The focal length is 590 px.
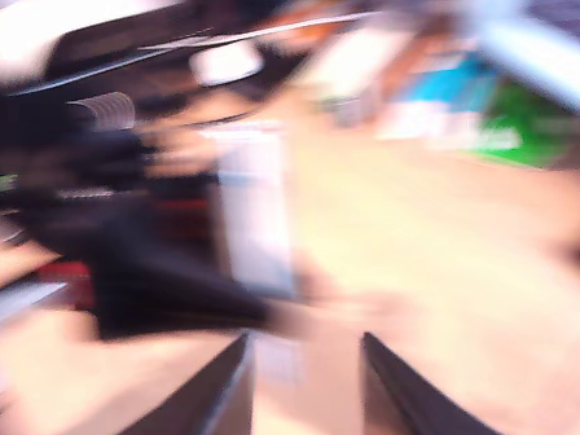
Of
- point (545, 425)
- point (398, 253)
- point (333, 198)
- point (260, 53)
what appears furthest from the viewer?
point (260, 53)

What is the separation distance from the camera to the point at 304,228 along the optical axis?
0.596 metres

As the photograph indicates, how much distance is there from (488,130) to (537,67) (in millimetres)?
143

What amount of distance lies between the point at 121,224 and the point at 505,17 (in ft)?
1.321

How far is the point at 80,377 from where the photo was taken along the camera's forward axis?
1.729ft

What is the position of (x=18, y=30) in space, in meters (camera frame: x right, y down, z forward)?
(-0.104, -0.072, 0.230)

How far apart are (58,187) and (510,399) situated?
37.0cm

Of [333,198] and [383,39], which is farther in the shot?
[383,39]

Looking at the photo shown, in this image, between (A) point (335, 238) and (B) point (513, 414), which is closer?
(B) point (513, 414)

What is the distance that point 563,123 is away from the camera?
63.2 centimetres

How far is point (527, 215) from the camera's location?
22.15 inches

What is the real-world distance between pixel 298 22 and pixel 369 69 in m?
0.151

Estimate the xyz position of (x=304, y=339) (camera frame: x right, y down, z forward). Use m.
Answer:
(0.013, 0.108, 0.514)

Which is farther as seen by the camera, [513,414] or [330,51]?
[330,51]

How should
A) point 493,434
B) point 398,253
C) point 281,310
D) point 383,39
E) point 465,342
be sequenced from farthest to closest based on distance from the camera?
point 383,39, point 398,253, point 465,342, point 281,310, point 493,434

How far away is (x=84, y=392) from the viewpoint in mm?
516

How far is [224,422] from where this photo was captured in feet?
0.328

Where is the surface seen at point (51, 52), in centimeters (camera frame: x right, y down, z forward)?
(-9.6, -6.6, 24.0)

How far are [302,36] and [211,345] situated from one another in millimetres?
431

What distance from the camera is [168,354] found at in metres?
0.527

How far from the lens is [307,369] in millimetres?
495

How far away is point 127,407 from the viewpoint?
0.500 metres

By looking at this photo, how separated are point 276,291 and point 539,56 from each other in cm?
35.9
